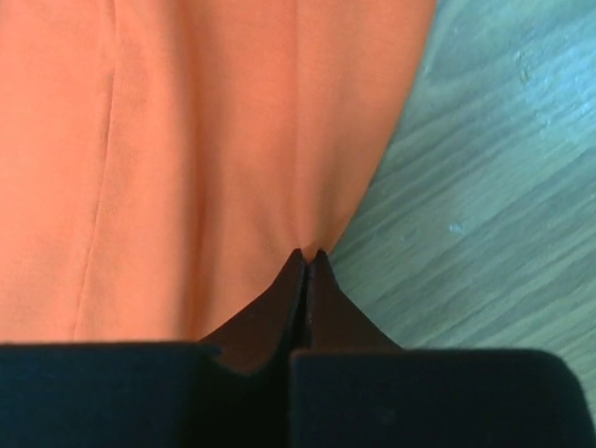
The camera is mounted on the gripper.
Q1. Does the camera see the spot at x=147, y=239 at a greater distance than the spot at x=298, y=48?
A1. Yes

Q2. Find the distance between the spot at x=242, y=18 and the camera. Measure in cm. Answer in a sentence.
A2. The spot at x=242, y=18 lies at roughly 13.3cm from the camera.

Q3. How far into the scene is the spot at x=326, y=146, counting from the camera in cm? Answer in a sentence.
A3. Along the camera's viewing axis, the spot at x=326, y=146 is 13.6cm out.

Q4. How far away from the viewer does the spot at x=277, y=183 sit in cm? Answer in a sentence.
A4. From where the picture was taken, the spot at x=277, y=183 is about 14.5cm away.

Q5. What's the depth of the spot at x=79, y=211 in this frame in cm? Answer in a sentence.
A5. The camera is separated from the spot at x=79, y=211 by 16.1cm.

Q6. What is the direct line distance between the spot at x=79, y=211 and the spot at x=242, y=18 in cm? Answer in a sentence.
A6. From the spot at x=79, y=211 to the spot at x=242, y=18 it is 8.3cm.

